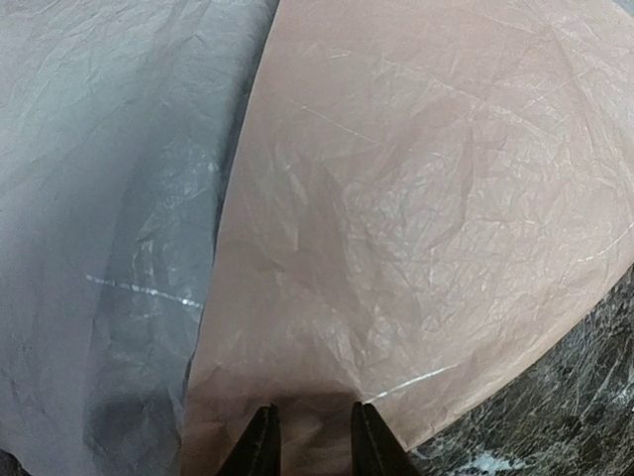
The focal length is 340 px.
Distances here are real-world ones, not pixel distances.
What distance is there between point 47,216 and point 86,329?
1.65 inches

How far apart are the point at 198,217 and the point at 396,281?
0.060 m

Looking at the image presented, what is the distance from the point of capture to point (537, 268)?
96 millimetres

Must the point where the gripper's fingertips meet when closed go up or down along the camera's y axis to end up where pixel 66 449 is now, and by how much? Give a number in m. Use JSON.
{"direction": "down", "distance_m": 0.027}

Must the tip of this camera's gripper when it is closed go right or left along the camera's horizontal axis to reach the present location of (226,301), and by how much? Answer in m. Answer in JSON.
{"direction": "left", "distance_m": 0.026}

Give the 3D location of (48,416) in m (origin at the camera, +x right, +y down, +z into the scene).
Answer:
(-0.099, 0.067, 0.091)

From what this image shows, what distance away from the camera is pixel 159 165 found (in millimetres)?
96

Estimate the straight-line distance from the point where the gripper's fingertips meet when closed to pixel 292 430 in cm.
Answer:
0.8

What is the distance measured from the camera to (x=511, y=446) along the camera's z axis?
0.095 m

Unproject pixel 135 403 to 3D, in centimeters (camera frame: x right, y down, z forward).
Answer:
(-5.6, 5.3, 9.2)

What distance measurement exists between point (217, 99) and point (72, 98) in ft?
0.193

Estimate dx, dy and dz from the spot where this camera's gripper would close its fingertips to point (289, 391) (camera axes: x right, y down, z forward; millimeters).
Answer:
(-8, -10, 1)

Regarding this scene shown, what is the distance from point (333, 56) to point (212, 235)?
0.222 feet

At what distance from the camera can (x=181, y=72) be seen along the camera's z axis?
0.097 meters

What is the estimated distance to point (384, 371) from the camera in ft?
0.307

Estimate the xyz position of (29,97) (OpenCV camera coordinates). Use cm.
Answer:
(-11.2, -5.7, 9.6)

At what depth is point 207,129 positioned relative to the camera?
0.097 metres

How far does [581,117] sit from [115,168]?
0.576ft

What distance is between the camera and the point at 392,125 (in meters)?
0.097

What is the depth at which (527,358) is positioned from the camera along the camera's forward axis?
0.096 m

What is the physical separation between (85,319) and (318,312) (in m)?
0.076

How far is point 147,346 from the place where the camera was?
3.67 inches
